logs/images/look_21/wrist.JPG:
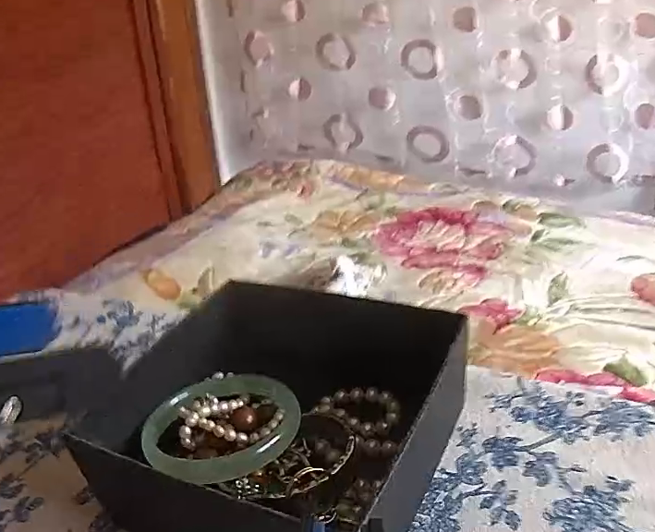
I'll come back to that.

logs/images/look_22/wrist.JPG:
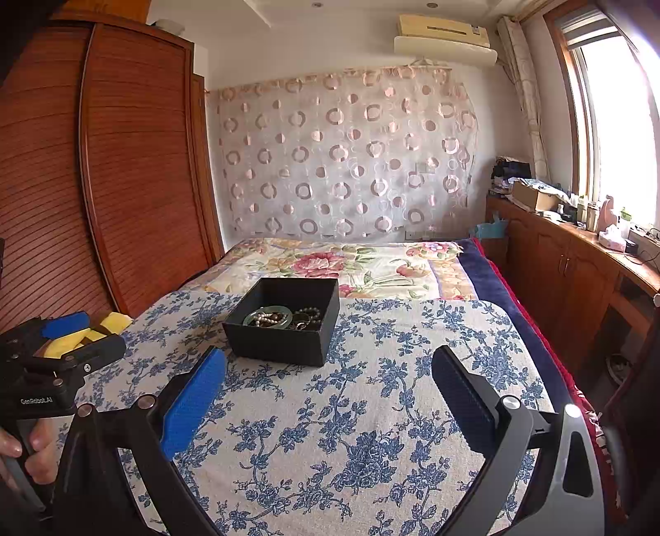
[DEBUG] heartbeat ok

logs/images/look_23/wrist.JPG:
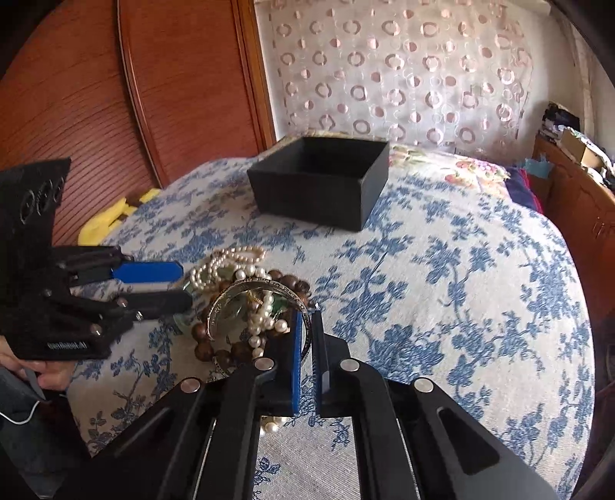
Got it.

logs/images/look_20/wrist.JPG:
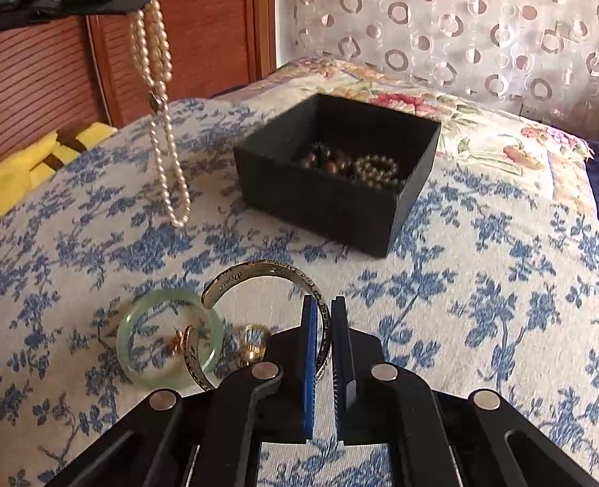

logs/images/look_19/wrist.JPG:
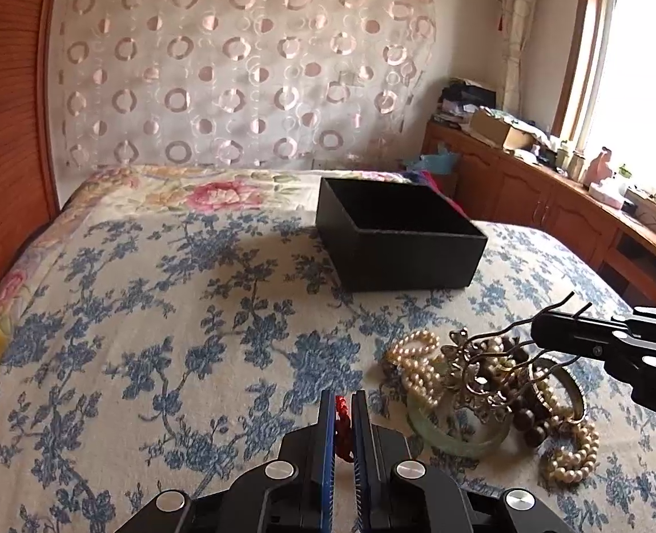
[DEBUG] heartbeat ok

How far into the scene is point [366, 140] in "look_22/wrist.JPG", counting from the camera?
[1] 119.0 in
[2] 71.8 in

[2]

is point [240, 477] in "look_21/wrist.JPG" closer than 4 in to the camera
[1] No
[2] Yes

[1]

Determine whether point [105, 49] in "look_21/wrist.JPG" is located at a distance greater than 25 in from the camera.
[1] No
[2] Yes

[2]

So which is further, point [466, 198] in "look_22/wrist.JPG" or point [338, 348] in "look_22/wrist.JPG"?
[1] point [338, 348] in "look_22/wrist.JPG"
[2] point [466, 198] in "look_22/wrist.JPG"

[2]

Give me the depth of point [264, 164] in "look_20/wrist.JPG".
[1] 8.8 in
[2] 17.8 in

[1]

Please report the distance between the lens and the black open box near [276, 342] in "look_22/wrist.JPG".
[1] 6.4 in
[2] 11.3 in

[2]

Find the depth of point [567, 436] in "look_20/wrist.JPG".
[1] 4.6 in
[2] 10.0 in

[1]

